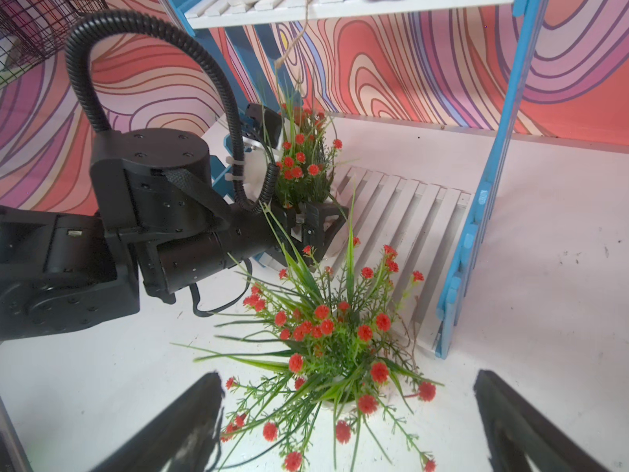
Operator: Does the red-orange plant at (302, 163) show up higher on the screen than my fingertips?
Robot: yes
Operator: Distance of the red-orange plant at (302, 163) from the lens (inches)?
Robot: 11.4 in
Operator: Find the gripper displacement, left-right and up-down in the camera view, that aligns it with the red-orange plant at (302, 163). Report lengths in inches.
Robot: 2.3 in to the left; 1.0 in up
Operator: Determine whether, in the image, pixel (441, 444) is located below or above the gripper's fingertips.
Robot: below
